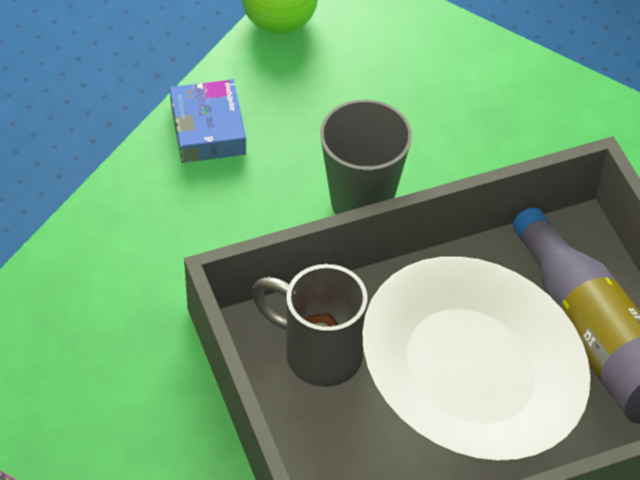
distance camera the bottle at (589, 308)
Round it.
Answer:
The distance between the lens and the bottle at (589, 308) is 1.5 m.
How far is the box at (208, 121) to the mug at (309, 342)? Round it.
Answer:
The box at (208, 121) and the mug at (309, 342) sit about 0.3 m from each other.
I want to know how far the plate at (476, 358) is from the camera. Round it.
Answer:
Along the camera's viewing axis, the plate at (476, 358) is 1.4 m out.
